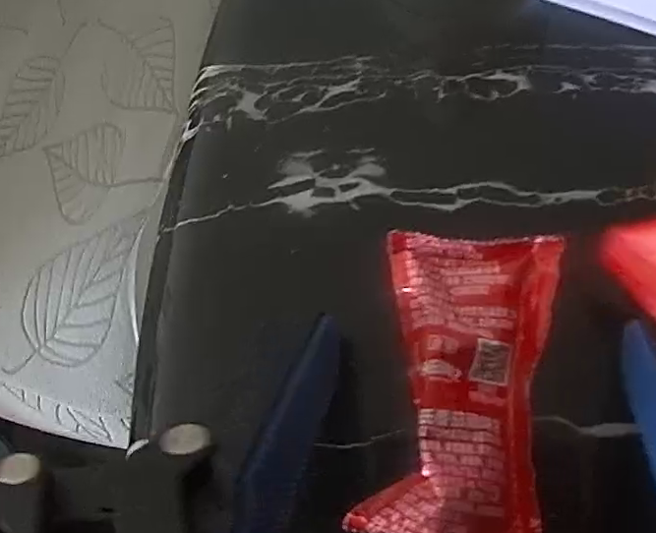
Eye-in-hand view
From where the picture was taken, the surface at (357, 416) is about 0.127 m away.
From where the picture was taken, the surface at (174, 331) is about 0.145 m away.
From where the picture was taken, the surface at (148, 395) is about 0.144 m away.
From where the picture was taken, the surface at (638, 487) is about 0.107 m away.
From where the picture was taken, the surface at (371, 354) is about 0.131 m away.
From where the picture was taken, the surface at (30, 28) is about 0.614 m away.
